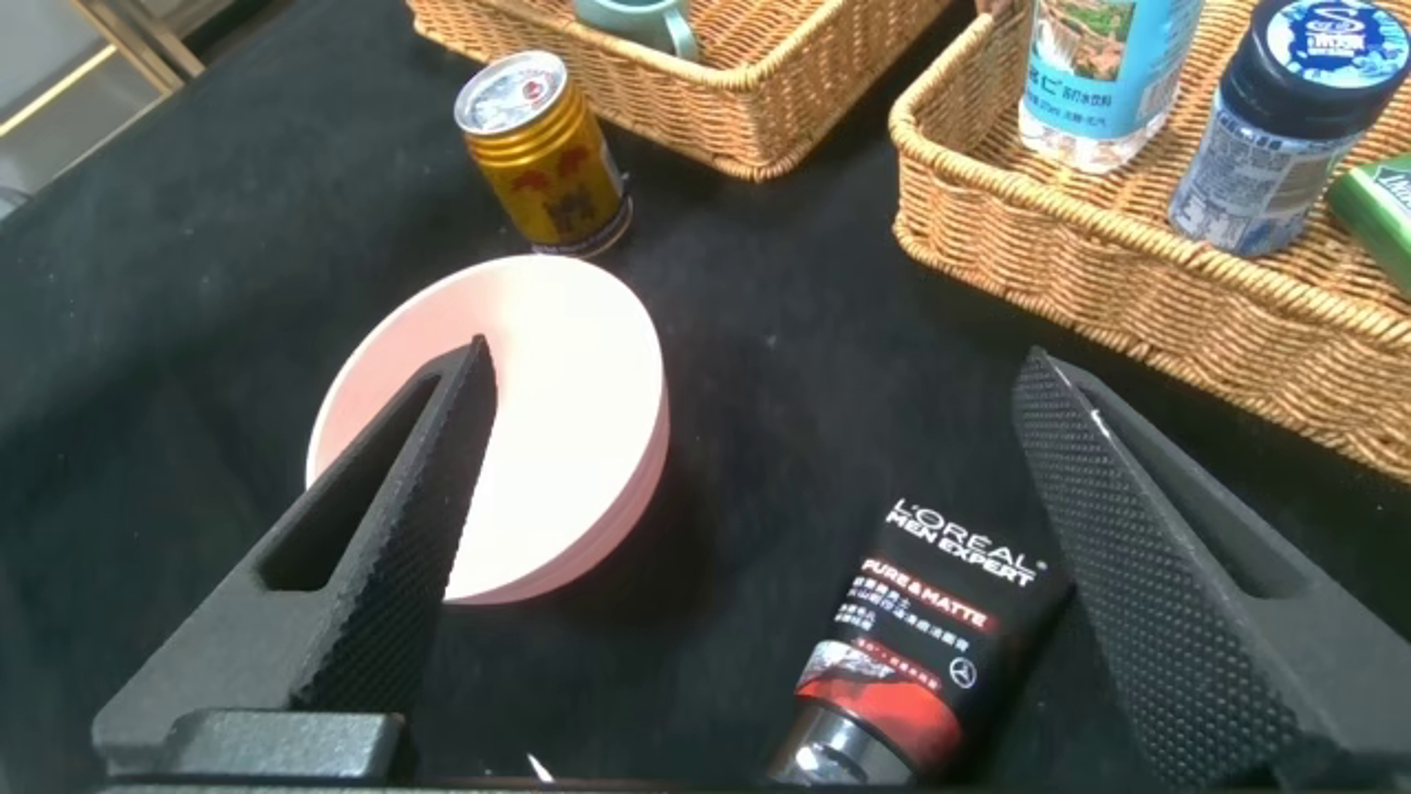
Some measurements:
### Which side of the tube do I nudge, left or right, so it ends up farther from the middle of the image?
left

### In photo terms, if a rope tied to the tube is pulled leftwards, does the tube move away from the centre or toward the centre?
toward the centre

